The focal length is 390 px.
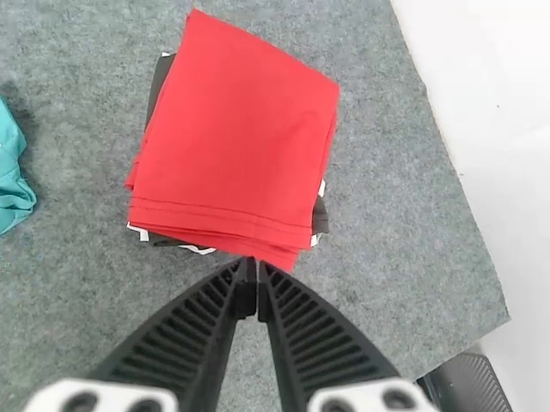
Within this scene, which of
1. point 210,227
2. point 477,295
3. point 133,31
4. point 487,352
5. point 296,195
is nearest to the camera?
point 210,227

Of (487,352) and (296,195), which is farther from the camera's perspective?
(487,352)

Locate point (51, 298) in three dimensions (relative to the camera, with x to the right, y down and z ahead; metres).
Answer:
(-0.170, 0.067, 0.285)

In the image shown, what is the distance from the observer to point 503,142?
42.9cm

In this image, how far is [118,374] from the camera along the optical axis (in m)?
0.079

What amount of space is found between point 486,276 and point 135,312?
38.4 centimetres

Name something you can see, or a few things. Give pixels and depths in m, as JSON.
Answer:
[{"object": "red shirt", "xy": [237, 162], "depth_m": 0.296}, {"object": "darker shirts", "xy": [160, 94], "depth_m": 0.292}]

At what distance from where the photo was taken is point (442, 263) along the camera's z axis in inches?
17.08

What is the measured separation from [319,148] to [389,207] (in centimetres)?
13.5

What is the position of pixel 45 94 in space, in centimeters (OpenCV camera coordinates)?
(-19.0, -8.9, 31.0)

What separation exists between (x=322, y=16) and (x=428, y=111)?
16.8 cm

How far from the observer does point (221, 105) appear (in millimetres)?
298

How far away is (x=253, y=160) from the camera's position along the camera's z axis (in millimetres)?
301

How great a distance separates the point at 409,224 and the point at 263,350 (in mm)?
209

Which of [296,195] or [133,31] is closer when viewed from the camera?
[296,195]

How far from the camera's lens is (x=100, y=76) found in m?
0.330

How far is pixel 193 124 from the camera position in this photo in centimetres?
28.9

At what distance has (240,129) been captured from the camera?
0.989 ft
